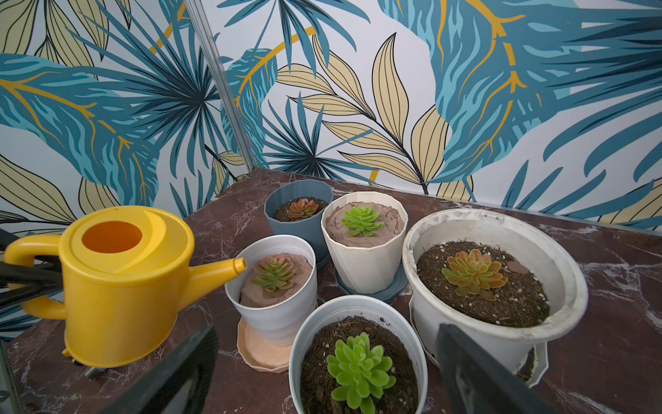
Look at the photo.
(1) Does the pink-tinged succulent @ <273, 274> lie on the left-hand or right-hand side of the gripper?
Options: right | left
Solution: left
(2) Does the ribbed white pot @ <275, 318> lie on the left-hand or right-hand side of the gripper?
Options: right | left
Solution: left
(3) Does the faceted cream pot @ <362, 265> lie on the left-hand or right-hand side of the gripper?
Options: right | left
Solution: right
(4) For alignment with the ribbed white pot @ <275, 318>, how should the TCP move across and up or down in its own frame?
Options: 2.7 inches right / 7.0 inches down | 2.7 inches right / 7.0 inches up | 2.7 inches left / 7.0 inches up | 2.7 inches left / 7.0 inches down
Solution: 2.7 inches left / 7.0 inches down
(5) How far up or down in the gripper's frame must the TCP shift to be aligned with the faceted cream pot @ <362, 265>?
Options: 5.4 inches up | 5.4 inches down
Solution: 5.4 inches down
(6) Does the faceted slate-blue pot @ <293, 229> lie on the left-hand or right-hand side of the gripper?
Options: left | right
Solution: left
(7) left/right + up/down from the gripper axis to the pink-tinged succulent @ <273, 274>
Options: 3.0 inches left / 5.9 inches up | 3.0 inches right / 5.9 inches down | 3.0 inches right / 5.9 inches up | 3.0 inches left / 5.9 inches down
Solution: 3.0 inches left / 5.9 inches down
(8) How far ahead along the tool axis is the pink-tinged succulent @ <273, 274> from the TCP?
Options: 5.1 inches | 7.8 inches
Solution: 7.8 inches
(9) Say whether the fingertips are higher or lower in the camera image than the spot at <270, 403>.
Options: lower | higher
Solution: higher
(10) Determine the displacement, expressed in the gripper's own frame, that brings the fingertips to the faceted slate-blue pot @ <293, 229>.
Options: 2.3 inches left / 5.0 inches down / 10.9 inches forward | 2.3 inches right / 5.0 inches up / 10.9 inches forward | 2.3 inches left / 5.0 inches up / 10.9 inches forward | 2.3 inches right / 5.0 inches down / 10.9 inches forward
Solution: 2.3 inches left / 5.0 inches down / 10.9 inches forward
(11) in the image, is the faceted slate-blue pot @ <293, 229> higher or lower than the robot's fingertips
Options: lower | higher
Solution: higher
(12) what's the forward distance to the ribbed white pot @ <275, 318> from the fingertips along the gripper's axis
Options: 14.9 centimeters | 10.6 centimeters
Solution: 14.9 centimeters
